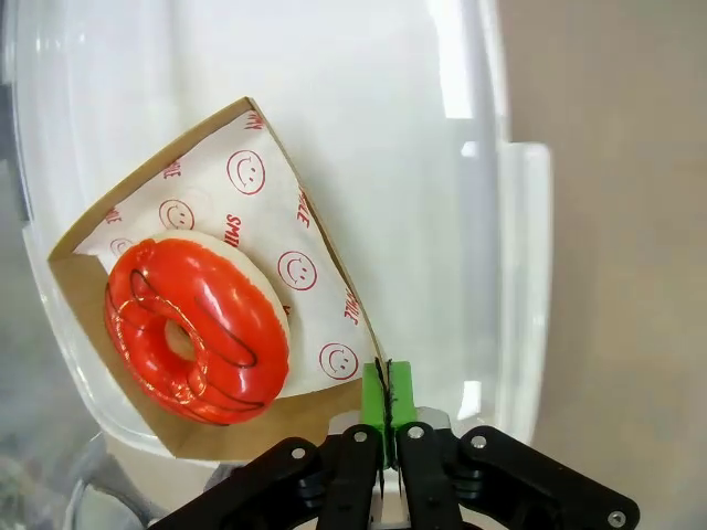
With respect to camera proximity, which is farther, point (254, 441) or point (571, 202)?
point (254, 441)

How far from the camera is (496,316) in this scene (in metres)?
0.175

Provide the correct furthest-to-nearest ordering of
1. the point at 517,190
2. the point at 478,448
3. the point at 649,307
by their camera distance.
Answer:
the point at 649,307, the point at 517,190, the point at 478,448

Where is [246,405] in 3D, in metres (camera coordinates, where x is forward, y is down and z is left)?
(0.151, 0.054, 0.043)

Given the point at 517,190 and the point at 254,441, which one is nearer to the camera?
the point at 517,190

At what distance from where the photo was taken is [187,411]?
0.156m

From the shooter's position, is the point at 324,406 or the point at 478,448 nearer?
the point at 478,448

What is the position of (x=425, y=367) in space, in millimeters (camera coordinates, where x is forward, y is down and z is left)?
(198, 49, -37)

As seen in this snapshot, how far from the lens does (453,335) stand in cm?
18.9

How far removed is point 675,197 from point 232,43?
0.227 meters

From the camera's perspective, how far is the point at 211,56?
166 millimetres

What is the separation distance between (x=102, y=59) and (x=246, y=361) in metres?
0.192

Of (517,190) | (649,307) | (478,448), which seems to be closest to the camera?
(478,448)

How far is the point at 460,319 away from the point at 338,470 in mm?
114

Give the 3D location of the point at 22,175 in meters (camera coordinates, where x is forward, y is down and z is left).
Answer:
(0.199, -0.065, 0.224)

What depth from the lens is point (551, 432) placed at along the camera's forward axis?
20.5 centimetres

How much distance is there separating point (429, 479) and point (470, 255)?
0.114 m

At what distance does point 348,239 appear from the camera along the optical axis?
0.593 ft

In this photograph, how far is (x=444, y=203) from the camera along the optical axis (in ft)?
0.552

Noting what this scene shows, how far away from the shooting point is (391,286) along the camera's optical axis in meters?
0.186

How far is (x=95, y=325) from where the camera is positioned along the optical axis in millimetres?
167

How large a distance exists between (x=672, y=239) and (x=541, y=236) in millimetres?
86
